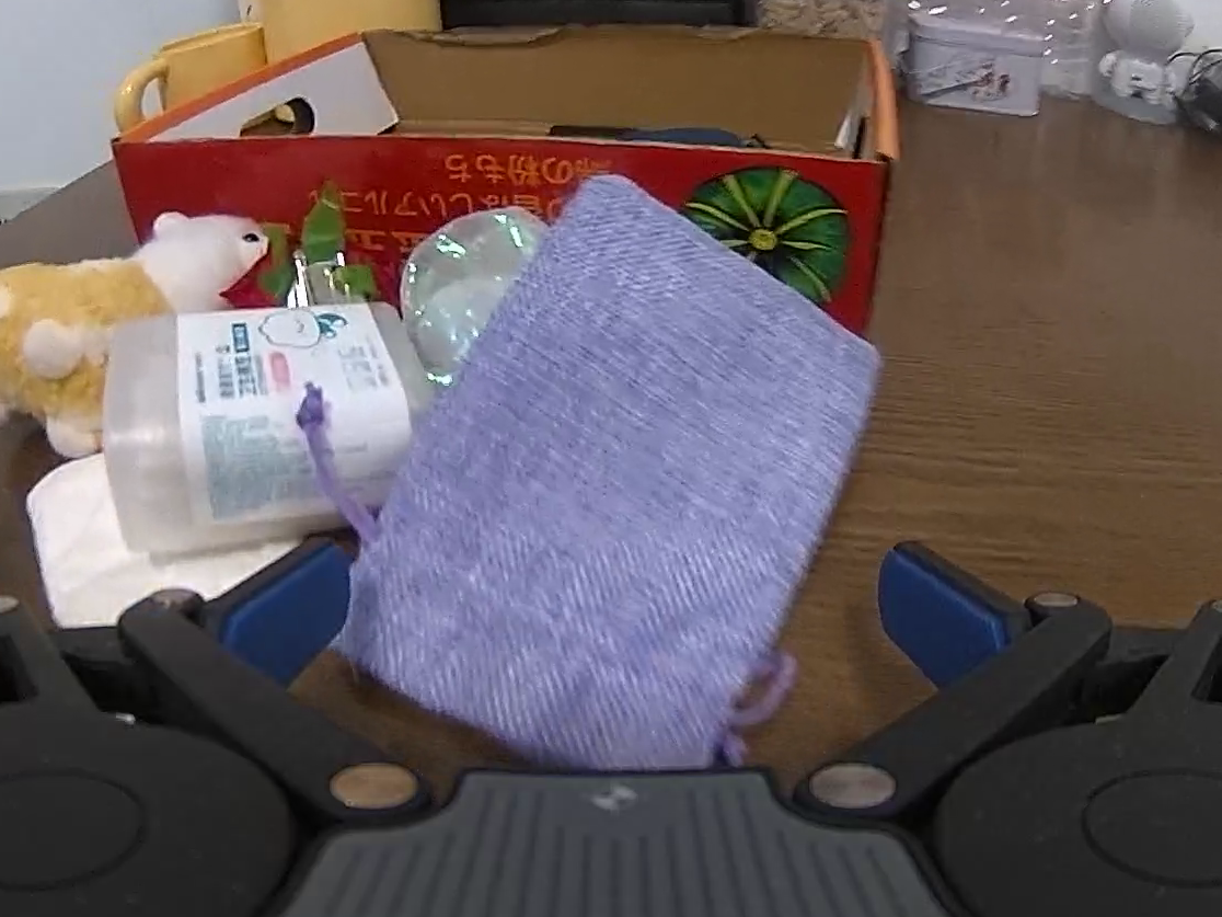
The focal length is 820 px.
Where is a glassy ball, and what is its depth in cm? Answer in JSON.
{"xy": [467, 275], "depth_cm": 21.4}
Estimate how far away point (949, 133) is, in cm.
50.6
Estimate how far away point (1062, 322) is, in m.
0.29
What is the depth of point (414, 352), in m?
0.21
